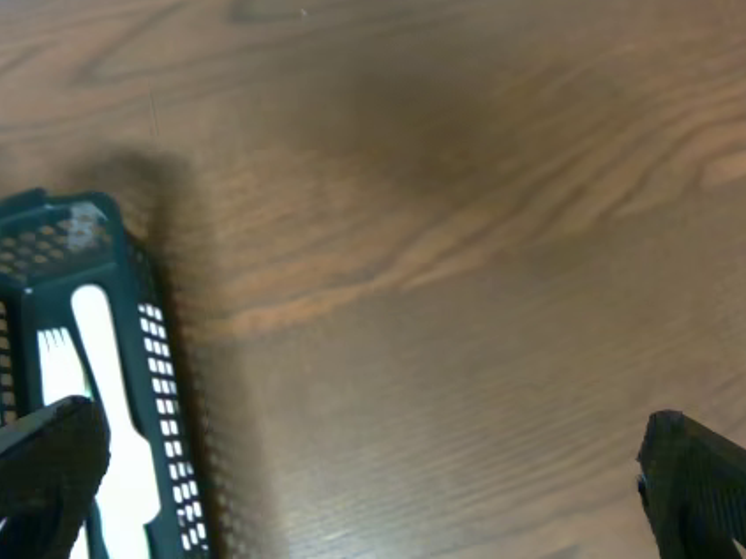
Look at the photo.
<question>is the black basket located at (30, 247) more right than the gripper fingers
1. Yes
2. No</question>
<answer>2</answer>
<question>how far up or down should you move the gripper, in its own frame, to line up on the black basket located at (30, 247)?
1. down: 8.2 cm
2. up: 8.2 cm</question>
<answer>1</answer>
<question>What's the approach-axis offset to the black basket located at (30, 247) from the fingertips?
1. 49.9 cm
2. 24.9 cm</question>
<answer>2</answer>
